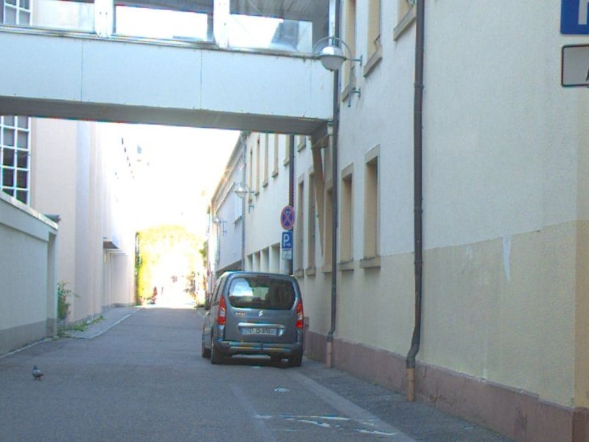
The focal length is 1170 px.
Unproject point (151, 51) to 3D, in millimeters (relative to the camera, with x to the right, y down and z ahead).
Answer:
(-2553, -2902, 21787)

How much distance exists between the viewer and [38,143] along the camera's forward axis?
3877cm

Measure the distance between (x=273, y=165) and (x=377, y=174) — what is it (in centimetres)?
1839

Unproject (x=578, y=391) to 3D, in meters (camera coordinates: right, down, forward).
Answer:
(2.05, 1.17, 8.24)

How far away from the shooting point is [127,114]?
2278 cm

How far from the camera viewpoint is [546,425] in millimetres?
8889

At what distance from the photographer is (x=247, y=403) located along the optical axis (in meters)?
14.0

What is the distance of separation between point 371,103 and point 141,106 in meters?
5.15

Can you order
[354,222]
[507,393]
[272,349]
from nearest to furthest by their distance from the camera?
[507,393] < [354,222] < [272,349]

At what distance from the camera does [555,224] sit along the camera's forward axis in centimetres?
890

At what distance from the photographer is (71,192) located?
38.8 meters

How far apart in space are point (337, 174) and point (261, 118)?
1.81 meters

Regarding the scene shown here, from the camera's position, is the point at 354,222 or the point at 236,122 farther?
the point at 236,122

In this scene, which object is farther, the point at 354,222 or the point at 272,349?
the point at 272,349

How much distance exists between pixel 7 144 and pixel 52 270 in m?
6.70

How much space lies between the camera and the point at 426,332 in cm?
1408

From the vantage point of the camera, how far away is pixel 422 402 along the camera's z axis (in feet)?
45.2

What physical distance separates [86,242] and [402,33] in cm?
2838

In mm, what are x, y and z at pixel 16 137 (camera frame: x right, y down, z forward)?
(-8632, -2469, 38248)

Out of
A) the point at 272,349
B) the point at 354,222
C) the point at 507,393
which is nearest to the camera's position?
the point at 507,393

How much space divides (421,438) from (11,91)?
12.9m

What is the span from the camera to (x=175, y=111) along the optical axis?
72.4 ft
